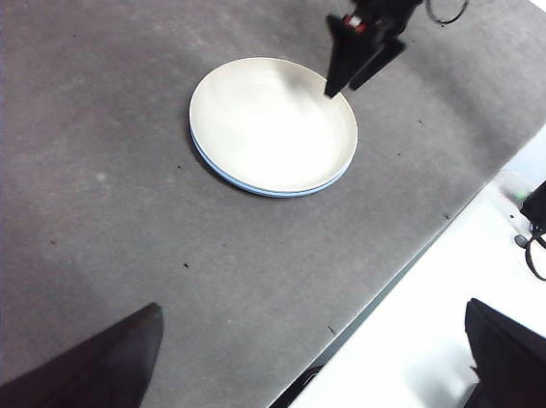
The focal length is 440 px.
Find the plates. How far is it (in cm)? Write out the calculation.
Location: (271, 121)
Endpoints: (189, 127), (357, 127)
Size in the image = 357 - 189 = 168 px
Physical size ≈ 20.6 cm
Depth = focal length × physical size / size in the image = 440 × 20.6 / 168 = 54.0 cm
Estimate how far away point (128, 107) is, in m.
0.522
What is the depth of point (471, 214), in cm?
56.7
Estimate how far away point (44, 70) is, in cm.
52.1
